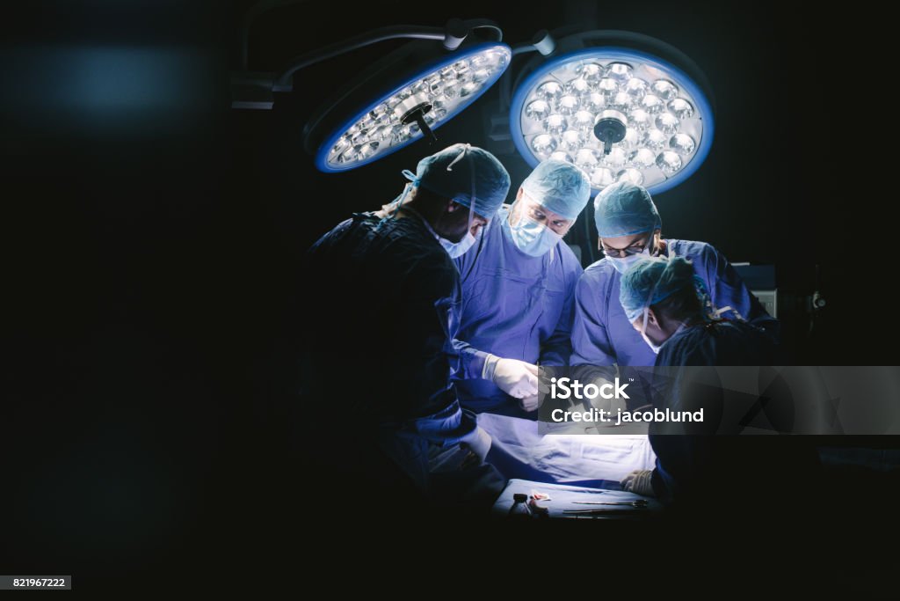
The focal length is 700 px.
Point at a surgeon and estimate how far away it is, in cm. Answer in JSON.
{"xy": [398, 339], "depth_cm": 155.6}
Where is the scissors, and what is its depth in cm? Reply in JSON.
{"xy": [625, 502], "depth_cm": 149.2}
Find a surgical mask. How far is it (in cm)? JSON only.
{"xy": [446, 242], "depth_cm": 170.9}
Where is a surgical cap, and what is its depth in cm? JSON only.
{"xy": [465, 178], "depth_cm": 168.8}
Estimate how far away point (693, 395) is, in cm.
153.1
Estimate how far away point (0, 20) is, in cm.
119.8
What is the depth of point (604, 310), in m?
1.820
